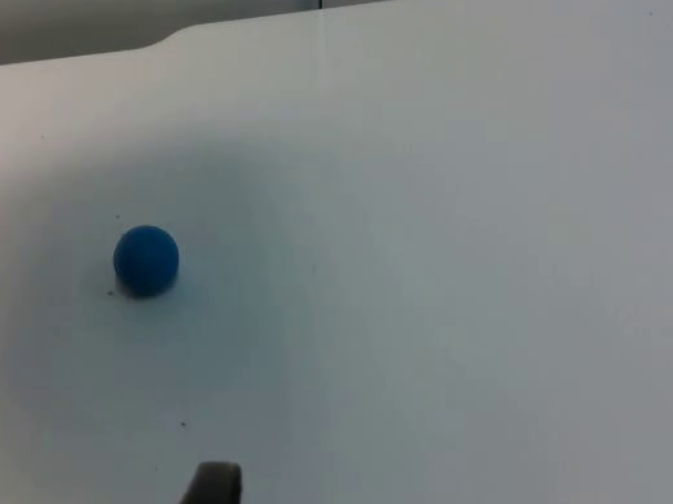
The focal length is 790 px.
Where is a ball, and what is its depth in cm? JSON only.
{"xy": [145, 261], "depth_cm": 47.1}
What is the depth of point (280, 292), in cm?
47.6
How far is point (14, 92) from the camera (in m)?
0.659
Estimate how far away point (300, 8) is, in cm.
76.2
